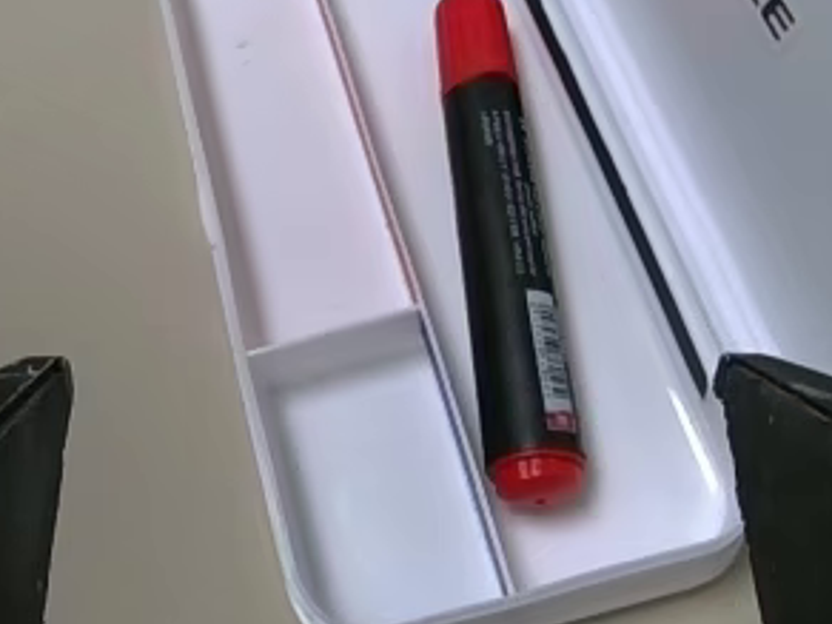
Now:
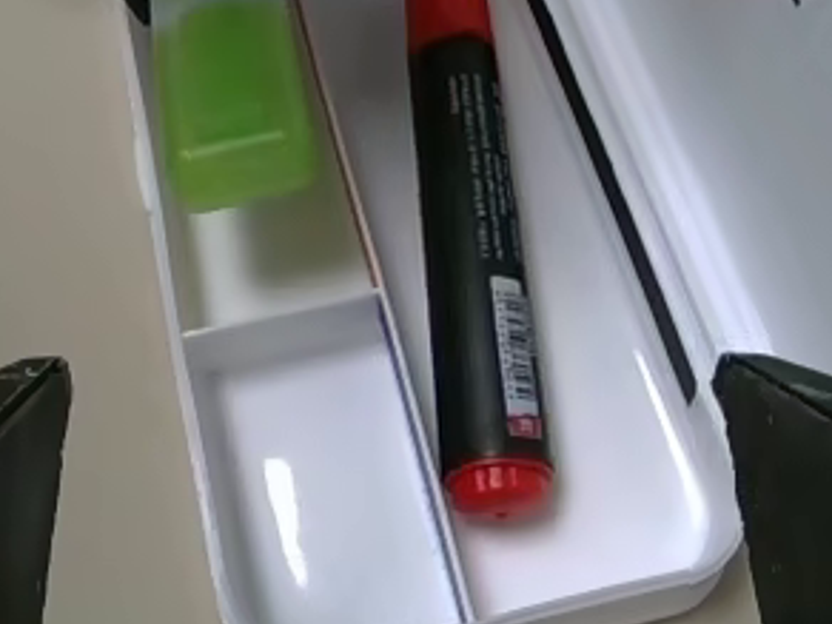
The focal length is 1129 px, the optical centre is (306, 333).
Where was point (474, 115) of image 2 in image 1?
[505, 147]
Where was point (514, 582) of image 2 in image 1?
[552, 560]
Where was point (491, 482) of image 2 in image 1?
[532, 471]
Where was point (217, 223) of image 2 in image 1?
[275, 251]
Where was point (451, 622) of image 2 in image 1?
[495, 595]
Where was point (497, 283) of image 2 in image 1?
[531, 296]
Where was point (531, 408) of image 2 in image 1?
[565, 406]
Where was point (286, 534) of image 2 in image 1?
[346, 525]
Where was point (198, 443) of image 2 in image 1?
[264, 448]
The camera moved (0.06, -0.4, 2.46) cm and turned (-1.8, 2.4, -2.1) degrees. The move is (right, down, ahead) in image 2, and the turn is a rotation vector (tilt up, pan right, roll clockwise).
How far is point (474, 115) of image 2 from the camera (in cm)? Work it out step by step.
Same point in image 1: (505, 147)
Lens distortion: small
Corrected for the turn = (505, 147) rotated by (1.8, -2.4, 2.1) degrees = (465, 118)
Disparity in x = 465 - 474 = -9 px, too small to triangulate
Estimated depth ≈ 21.1 cm
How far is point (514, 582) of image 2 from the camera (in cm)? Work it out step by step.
Same point in image 1: (552, 560)
Lens distortion: small
Corrected for the turn = (552, 560) rotated by (1.8, -2.4, 2.1) degrees = (494, 530)
Disparity in y = 530 - 582 = -52 px
Pixels from centre = 530 - 333 = 197 px
Depth = (focal length × move down - pixels from centre × move ahead) / disparity = (1129 × (-0.4) - 197 × 2.46) / (-52) = (-451.6 - 484.62) / (-52) = -936.22 / (-52) = 18.0 cm
